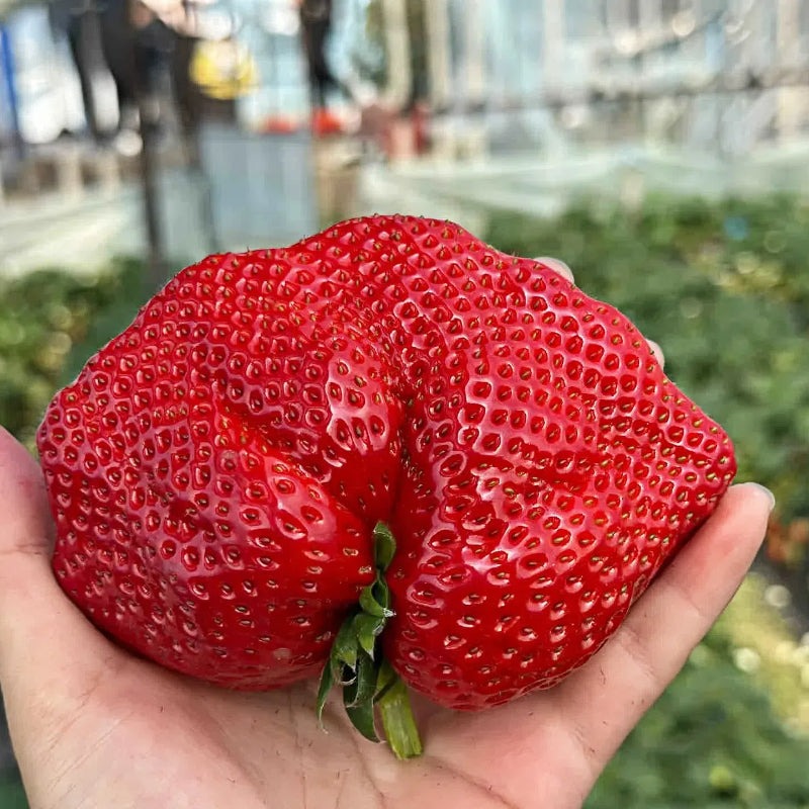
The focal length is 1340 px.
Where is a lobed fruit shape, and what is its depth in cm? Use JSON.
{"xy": [366, 439], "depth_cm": 21.7}
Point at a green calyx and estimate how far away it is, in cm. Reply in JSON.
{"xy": [370, 664], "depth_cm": 22.1}
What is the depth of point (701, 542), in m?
0.246
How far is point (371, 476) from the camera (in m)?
0.219
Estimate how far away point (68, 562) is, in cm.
23.4
